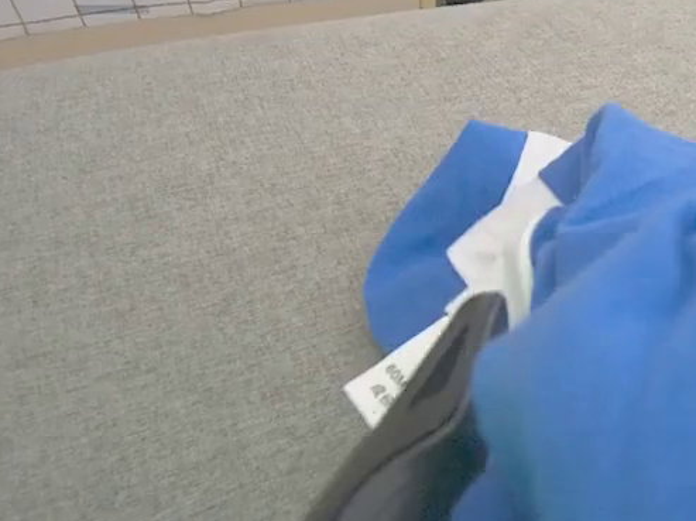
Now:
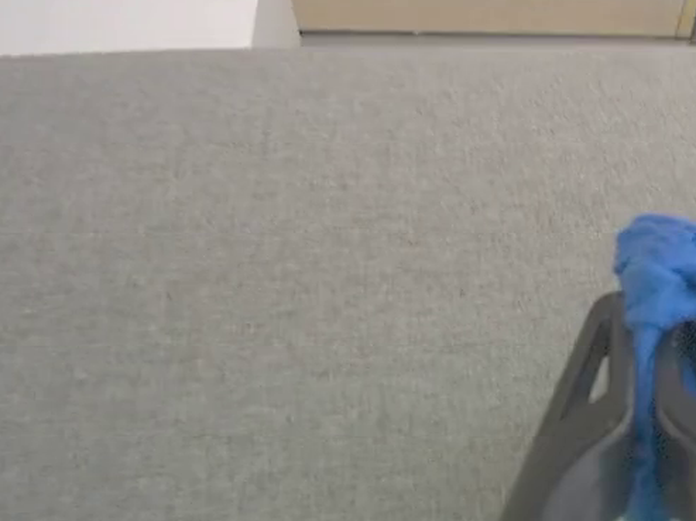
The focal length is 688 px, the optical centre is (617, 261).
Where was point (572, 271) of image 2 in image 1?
[174, 257]
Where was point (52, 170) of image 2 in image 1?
out of view
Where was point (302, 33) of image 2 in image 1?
out of view
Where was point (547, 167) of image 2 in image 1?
[149, 157]
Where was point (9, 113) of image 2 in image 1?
out of view
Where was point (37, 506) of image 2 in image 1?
out of view
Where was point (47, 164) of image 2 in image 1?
out of view
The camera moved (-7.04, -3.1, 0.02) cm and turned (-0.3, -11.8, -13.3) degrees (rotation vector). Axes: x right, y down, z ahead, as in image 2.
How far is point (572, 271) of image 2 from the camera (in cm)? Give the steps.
Same point in image 1: (174, 257)
Lens distortion: small
With the camera's turn undone = (174, 257) rotated by (0.3, 11.8, 13.3) degrees = (364, 178)
Parallax in x = 364 − 572 = -208 px
Pixels from centre = 364 − 617 = -253 px
Depth = (focal length × move right − pixels from centre × move ahead) / parallax = (688 × (-7.04) − (-253) × 0.02) / (-208) = (-4843.52 − (-5.06)) / (-208) = -4838.46 / (-208) = 23.3 cm
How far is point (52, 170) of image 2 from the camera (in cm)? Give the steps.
Same point in image 1: out of view, so can't triangulate
Depth ≈ 22.0 cm
